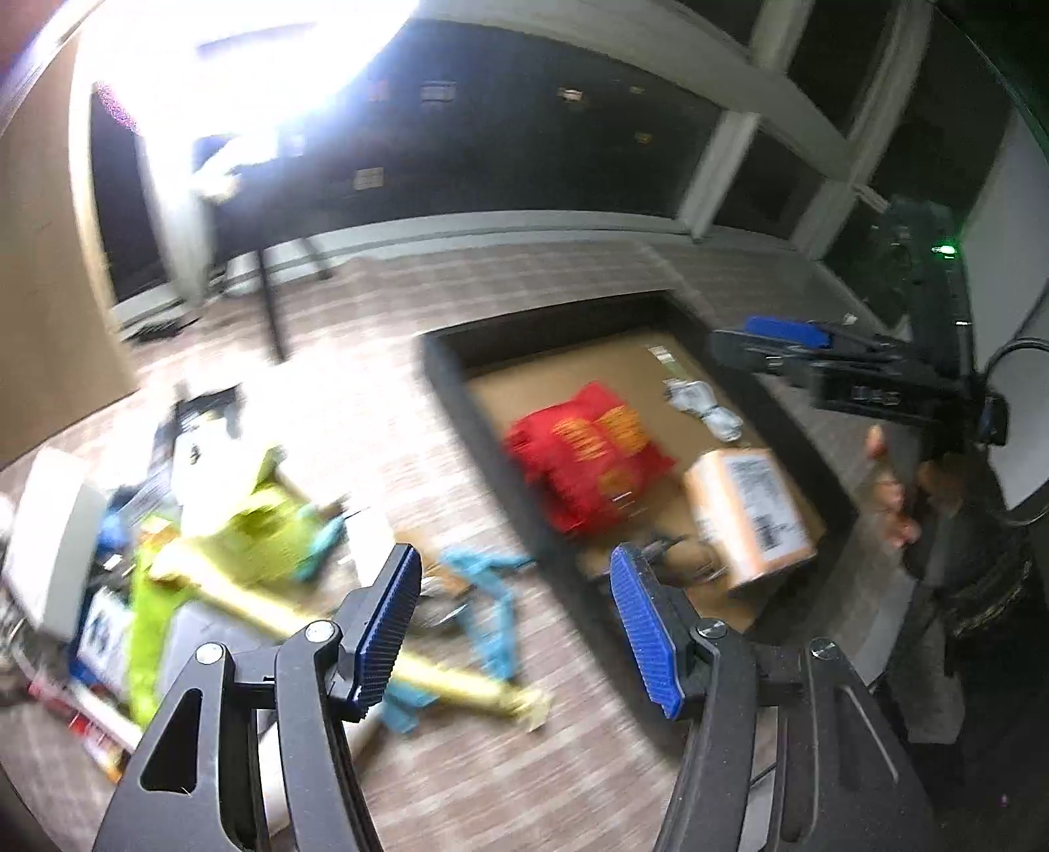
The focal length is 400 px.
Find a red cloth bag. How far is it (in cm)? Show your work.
Position in the image: (588, 451)
Opposite edges: (558, 404), (627, 515)
Apparent size = sqrt((627 - 558)^2 + (515 - 404)^2) = 131 px
Actual size: about 9.7 cm
Depth = focal length * actual size / apparent size = 400 * 9.7 / 131 = 29.6 cm
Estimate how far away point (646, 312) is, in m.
0.449
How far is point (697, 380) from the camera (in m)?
0.430
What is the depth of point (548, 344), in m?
0.394
